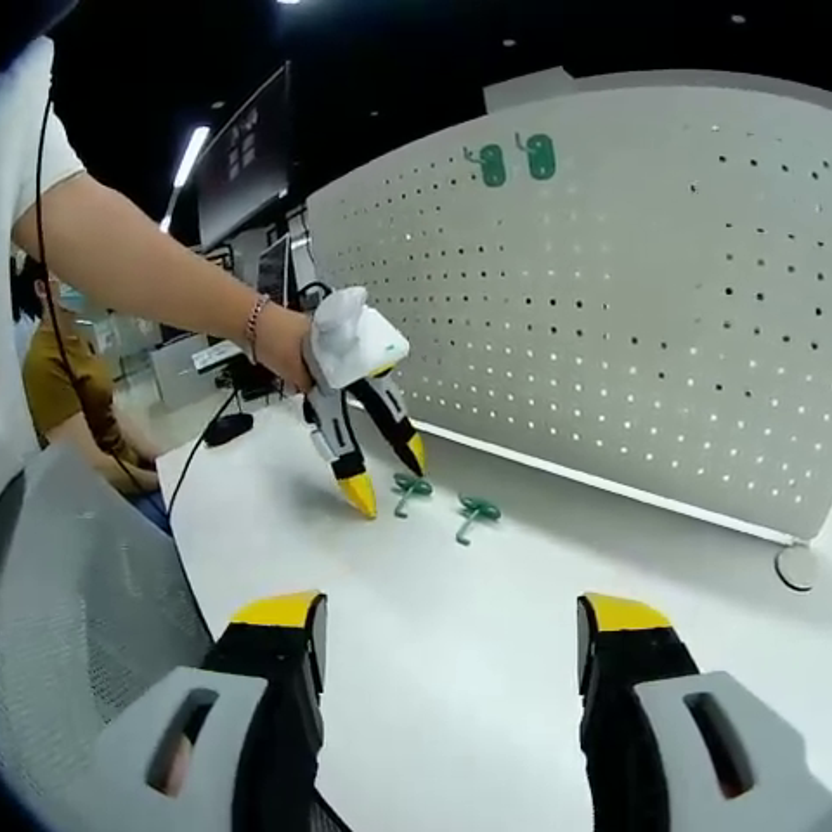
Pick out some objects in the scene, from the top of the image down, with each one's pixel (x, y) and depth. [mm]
- green hook: [489, 158], 280 mm
- black monitor: [245, 169], 631 mm
- black monitor: [273, 262], 875 mm
- black computer mouse: [222, 430], 538 mm
- green hook: [406, 484], 378 mm
- green hook: [474, 508], 333 mm

